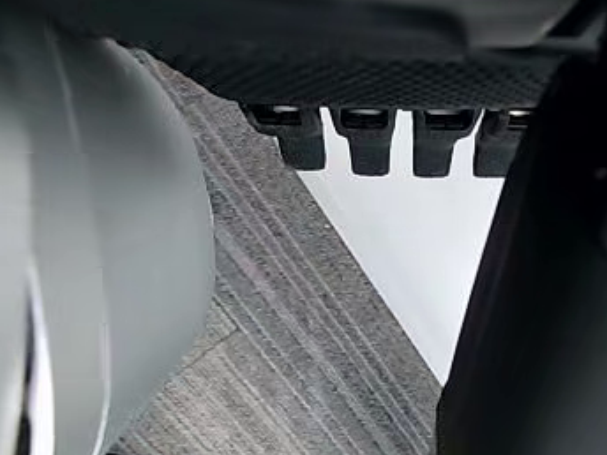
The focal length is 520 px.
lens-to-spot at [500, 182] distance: 219 millimeters
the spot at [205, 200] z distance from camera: 100 millimeters
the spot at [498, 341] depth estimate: 44 millimeters
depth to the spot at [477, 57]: 61 millimeters
